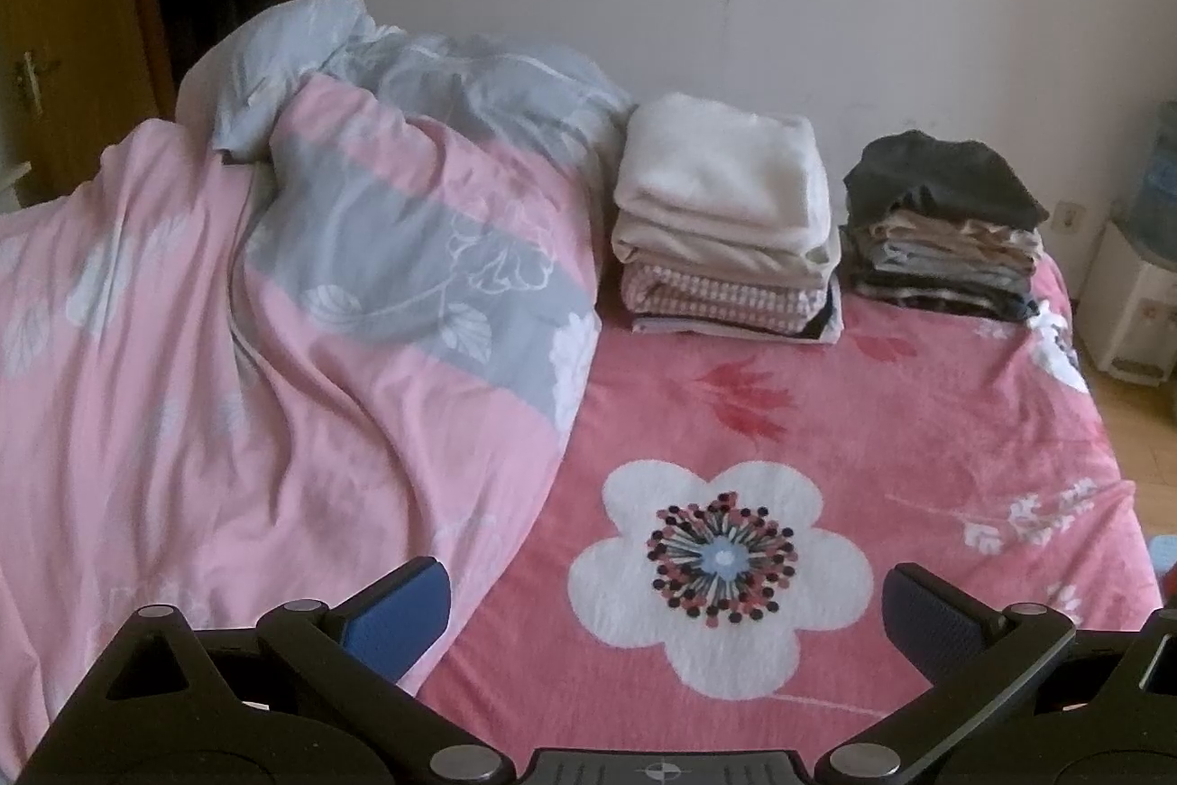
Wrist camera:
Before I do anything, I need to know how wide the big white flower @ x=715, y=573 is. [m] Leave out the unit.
0.237
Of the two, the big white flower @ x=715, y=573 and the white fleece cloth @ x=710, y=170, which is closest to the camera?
big white flower
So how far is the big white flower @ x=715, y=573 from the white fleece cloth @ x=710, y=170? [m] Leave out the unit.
0.424
